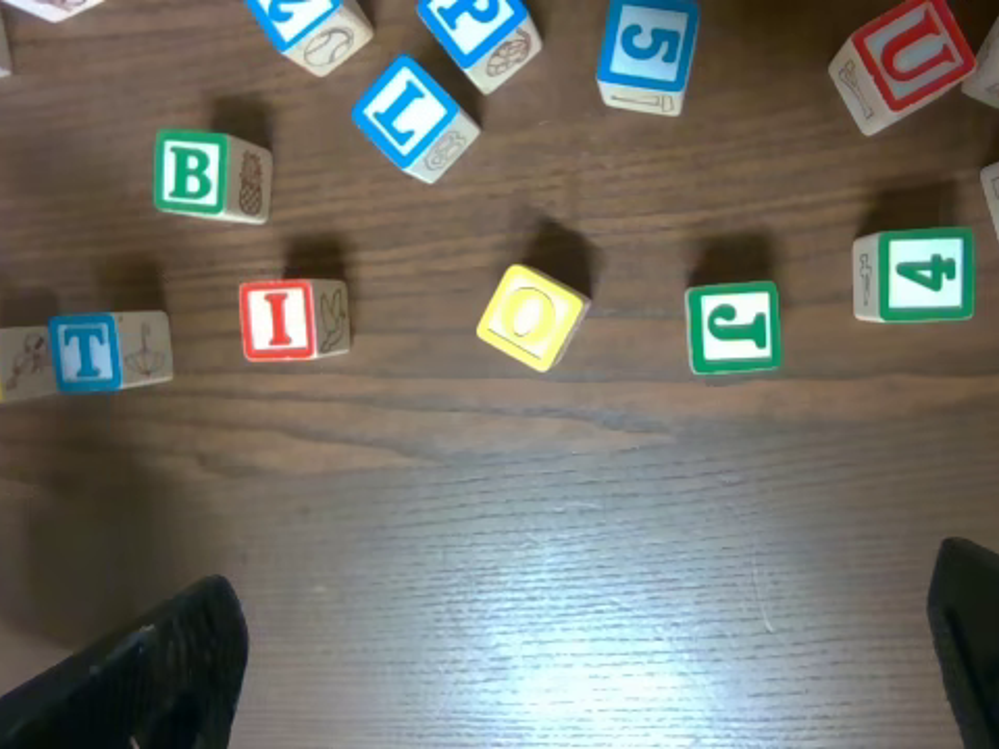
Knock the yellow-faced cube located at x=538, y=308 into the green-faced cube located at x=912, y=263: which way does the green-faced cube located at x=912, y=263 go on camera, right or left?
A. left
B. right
B
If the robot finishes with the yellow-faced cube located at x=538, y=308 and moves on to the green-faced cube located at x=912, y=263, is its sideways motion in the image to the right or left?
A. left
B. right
B
